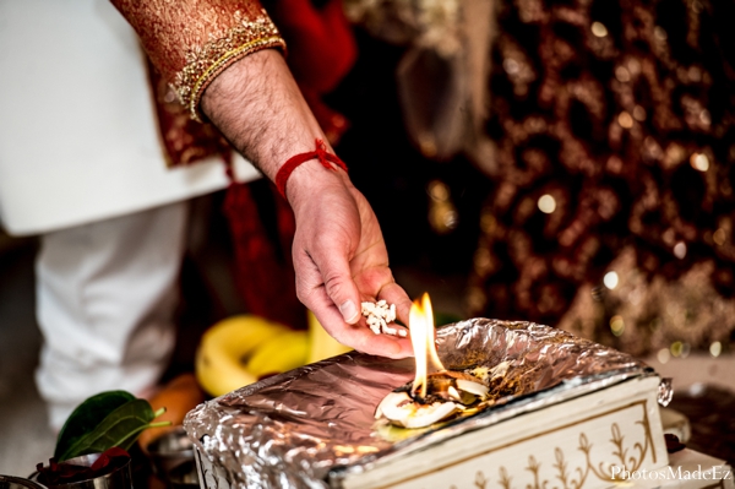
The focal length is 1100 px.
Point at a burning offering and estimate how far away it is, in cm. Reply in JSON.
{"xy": [430, 385], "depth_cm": 92.8}
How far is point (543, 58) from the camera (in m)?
1.692
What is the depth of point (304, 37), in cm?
146.6
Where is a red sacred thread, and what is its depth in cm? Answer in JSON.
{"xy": [304, 159], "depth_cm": 113.8}
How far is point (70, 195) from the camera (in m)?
1.400
